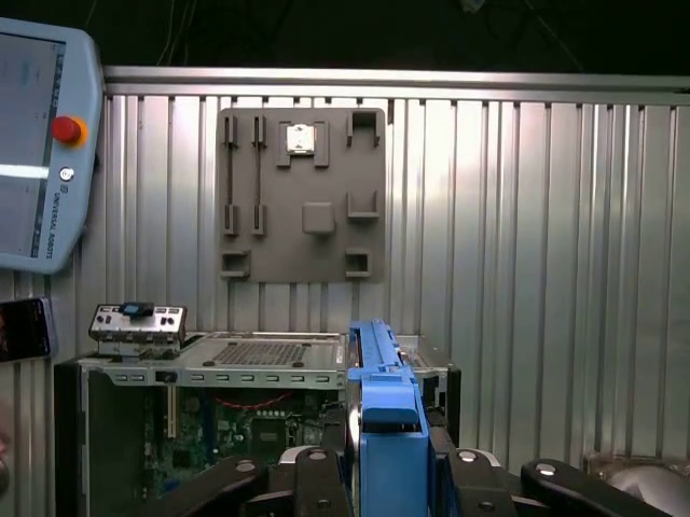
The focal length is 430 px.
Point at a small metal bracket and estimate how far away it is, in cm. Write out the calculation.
Location: (301, 138)
Edges: (301, 124), (301, 154)
Span in the image = 154 - 124 = 30 px
Physical span ≈ 3.7 cm
Distance from the camera = focal length × physical span / span in the image = 430 × 3.7 / 30 = 53.0 cm
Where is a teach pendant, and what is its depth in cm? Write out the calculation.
Location: (32, 141)
Edges: (51, 25), (51, 274)
Span in the image = 274 - 25 = 249 px
Physical span ≈ 29.8 cm
Distance from the camera = focal length × physical span / span in the image = 430 × 29.8 / 249 = 51.5 cm
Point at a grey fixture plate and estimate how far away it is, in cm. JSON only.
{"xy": [303, 194], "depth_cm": 53.3}
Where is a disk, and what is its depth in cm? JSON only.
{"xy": [380, 377], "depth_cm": 15.7}
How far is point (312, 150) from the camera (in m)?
0.521
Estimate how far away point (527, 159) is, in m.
0.540
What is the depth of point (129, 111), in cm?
54.0
